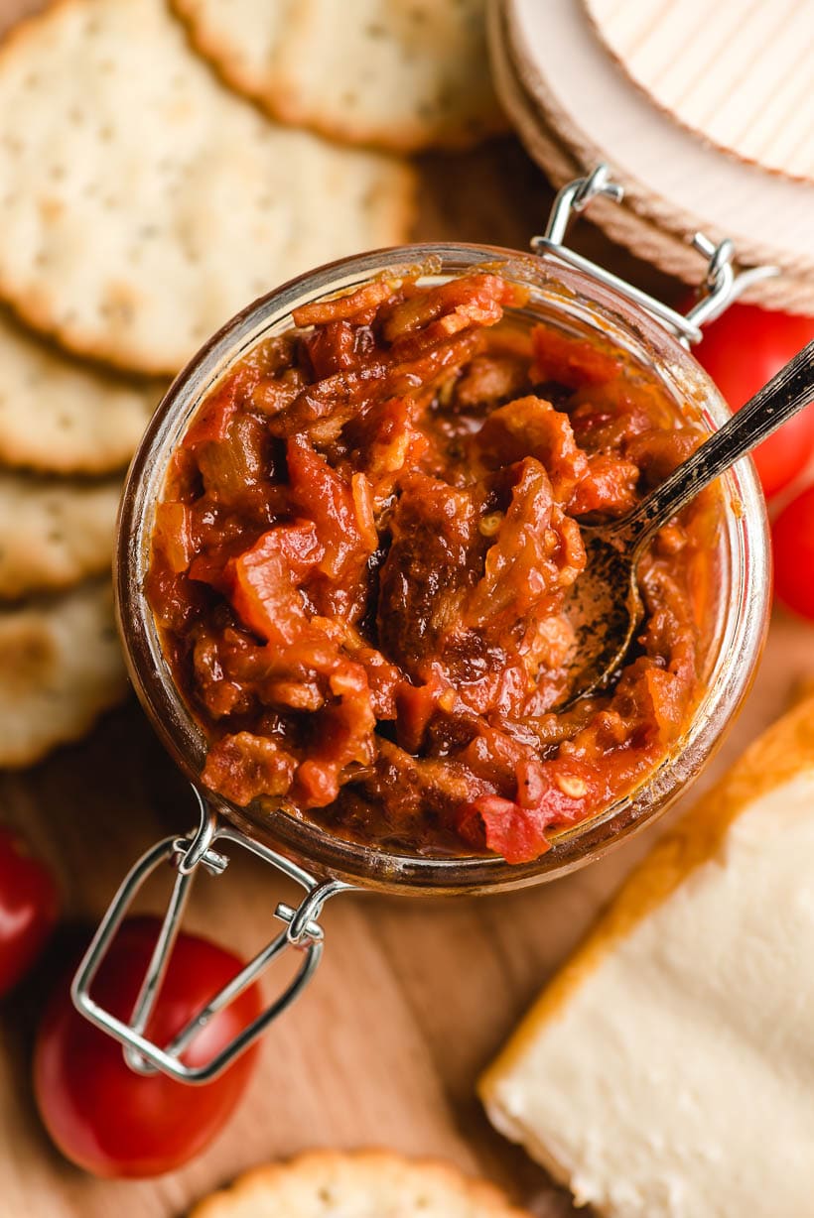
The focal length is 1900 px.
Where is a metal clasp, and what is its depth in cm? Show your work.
Pixel: (186, 872)
Edge pixels: (124, 1055), (276, 853)
Span in the image = sqrt((276 - 124)^2 + (1055 - 853)^2) = 253 px
True span ≈ 3.2 cm
Distance from the camera = focal length * true span / span in the image = 1900 * 3.2 / 253 = 24.0 cm
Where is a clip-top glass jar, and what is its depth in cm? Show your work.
Pixel: (307, 839)
Edge pixels: (132, 1058), (702, 240)
Span in the image = sqrt((702 - 132)^2 + (1058 - 240)^2) = 997 px
True span ≈ 12.0 cm
Distance from the camera = focal length * true span / span in the image = 1900 * 12.0 / 997 = 22.9 cm
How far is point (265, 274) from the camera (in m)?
0.29
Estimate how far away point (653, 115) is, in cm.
25.9
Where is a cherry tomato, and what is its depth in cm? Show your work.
Pixel: (122, 1095)
Edge pixels: (87, 1170), (200, 939)
Span in the image = sqrt((200 - 87)^2 + (1170 - 939)^2) = 257 px
True span ≈ 3.6 cm
Distance from the camera = focal length * true span / span in the image = 1900 * 3.6 / 257 = 26.6 cm
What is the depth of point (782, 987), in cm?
26.6
